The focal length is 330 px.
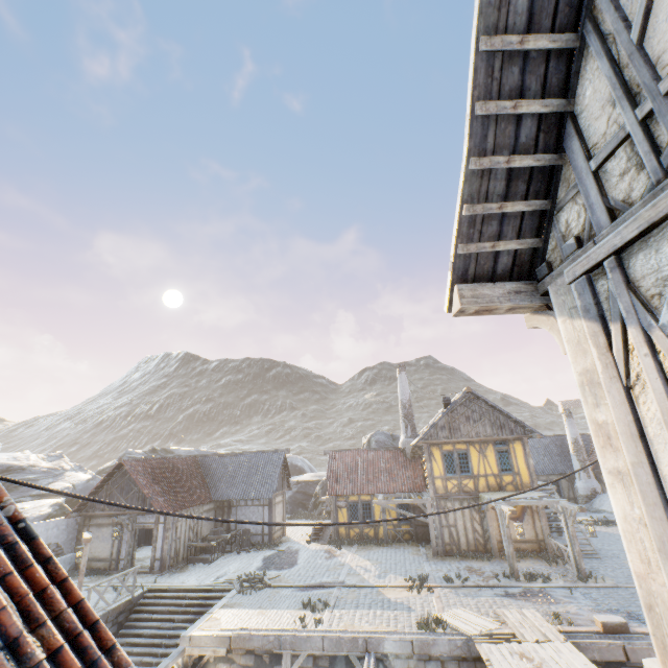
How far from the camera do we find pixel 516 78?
2.72 m

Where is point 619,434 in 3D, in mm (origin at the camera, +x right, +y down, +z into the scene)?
(1966, 694, 2301)

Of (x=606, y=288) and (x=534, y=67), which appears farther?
(x=534, y=67)

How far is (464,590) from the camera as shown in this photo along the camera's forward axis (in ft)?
45.5

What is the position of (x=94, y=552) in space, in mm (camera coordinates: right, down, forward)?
(-13638, 12449, 19016)

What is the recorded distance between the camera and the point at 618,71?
2.33 m

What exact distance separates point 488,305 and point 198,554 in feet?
81.9

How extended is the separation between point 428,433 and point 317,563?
9471 mm

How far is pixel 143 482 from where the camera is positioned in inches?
753

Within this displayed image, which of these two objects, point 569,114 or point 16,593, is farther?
point 569,114

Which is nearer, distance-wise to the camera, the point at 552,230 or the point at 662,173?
the point at 662,173

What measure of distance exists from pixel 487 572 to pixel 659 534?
17.6m

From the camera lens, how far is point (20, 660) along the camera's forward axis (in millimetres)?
2068

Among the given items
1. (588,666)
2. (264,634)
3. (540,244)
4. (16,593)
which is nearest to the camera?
(16,593)

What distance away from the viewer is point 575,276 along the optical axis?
262 centimetres

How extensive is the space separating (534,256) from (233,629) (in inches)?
589

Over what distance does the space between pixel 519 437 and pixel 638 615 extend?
352 inches

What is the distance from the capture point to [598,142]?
8.32 feet

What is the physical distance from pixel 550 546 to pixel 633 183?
21.2 metres

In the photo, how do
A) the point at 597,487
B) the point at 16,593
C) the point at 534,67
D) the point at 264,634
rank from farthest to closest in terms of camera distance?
the point at 597,487
the point at 264,634
the point at 534,67
the point at 16,593

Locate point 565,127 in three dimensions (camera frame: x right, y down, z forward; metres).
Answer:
(1.95, -1.74, 2.82)

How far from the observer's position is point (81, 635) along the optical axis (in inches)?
96.0

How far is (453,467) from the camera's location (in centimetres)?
1961
